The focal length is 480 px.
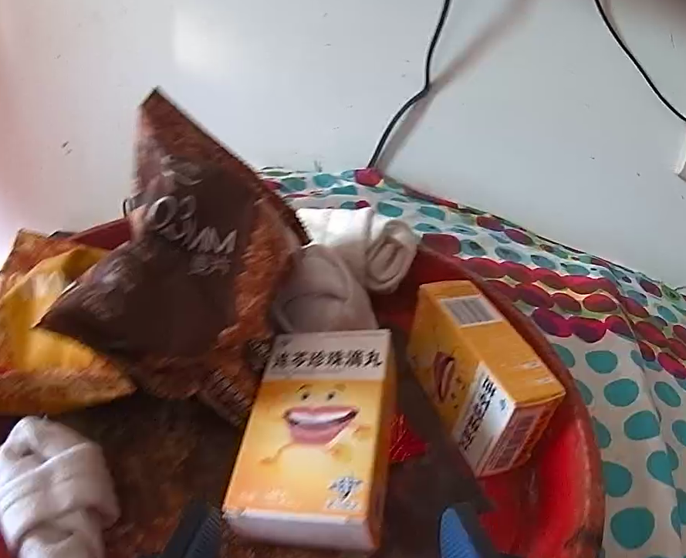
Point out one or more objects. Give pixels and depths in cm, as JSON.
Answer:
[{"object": "tray", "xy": [562, 546], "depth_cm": 14.2}]

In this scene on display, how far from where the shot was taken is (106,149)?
57.4 cm

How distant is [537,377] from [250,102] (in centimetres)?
42.6

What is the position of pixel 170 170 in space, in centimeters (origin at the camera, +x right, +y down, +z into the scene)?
(-6.3, -4.3, 16.6)

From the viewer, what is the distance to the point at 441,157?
0.460m

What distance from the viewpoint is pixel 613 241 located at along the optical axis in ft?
1.421

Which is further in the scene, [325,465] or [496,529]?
[496,529]

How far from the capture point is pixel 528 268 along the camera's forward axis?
387mm

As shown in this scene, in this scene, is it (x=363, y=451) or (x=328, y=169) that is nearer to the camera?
(x=363, y=451)

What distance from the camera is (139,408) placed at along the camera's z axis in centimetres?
20.8

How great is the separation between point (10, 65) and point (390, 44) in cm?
56.7

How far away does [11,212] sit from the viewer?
0.691 metres

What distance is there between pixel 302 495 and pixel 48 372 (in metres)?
0.119

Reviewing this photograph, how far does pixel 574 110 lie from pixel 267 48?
12.08 inches

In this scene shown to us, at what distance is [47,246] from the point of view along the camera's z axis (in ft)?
0.795

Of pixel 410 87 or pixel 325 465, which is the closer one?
pixel 325 465

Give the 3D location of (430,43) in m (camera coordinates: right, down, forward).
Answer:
(0.082, -0.228, 0.407)

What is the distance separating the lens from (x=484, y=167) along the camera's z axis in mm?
450
